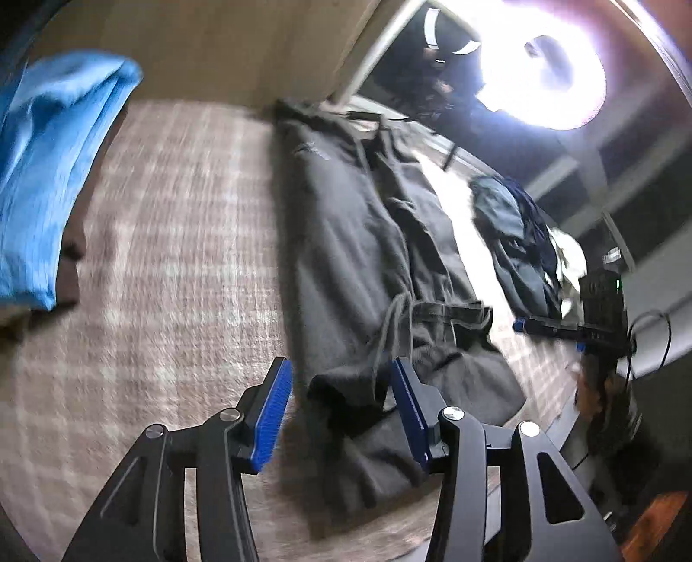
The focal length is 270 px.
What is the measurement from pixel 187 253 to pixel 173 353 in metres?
0.08

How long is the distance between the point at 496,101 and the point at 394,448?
0.63 meters

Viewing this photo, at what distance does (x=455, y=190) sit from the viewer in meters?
0.44

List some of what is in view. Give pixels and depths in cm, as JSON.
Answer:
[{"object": "worktop", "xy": [172, 260], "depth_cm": 16.6}]

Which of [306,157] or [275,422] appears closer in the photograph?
[275,422]

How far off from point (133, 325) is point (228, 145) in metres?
0.21

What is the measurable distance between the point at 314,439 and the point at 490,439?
128mm

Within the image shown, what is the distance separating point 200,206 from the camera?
0.635 ft

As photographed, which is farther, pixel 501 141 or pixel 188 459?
pixel 501 141

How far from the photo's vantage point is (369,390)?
0.504 ft

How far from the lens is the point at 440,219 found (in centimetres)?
32.3

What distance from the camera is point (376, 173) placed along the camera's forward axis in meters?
0.31

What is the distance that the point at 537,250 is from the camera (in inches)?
17.17

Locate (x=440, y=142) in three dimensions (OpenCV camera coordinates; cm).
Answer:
(24.4, -37.5, 55.7)

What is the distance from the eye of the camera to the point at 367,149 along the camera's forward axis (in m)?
0.33

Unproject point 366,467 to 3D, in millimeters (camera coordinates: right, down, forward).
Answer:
(16, 118, 149)

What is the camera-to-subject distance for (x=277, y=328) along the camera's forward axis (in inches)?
7.24
